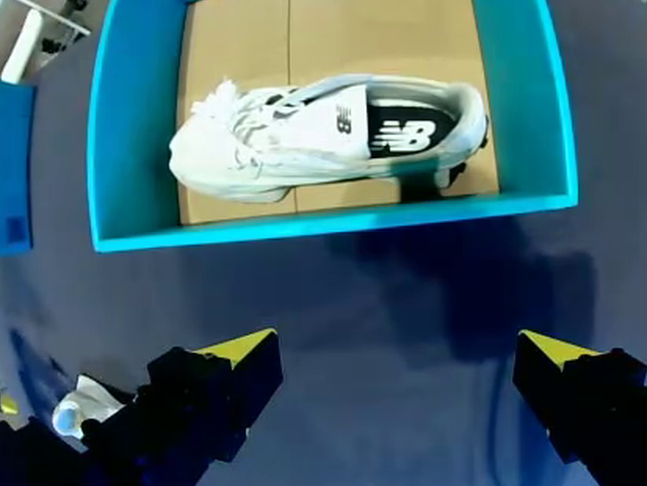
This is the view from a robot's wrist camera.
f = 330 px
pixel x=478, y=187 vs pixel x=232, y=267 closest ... pixel x=478, y=187
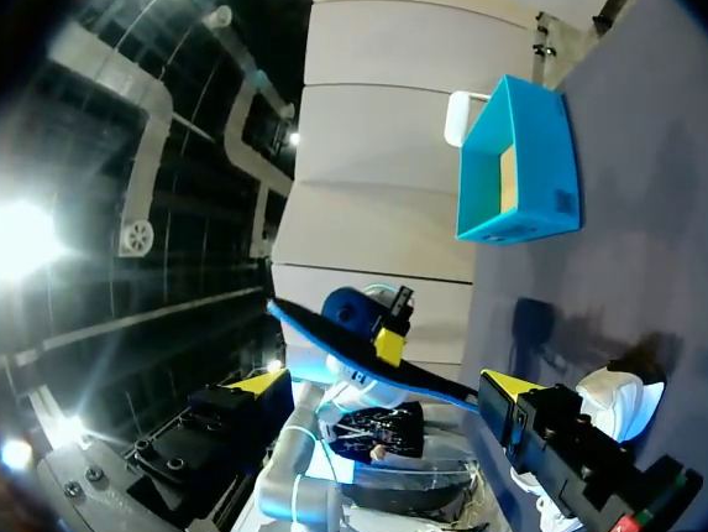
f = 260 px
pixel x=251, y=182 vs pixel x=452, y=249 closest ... pixel x=452, y=249
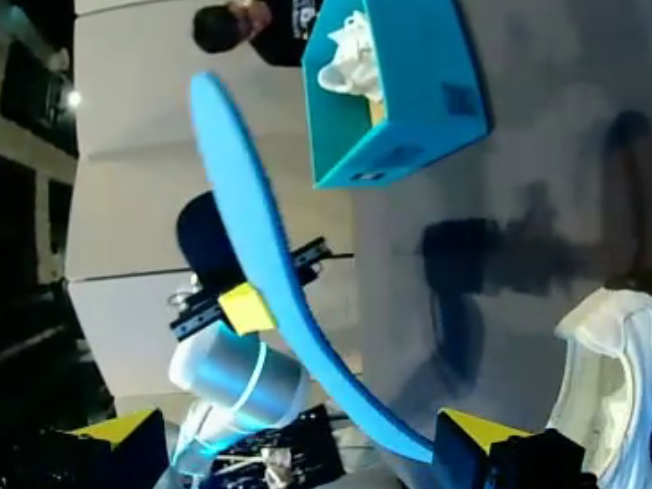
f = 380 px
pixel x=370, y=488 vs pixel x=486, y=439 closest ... pixel x=486, y=439
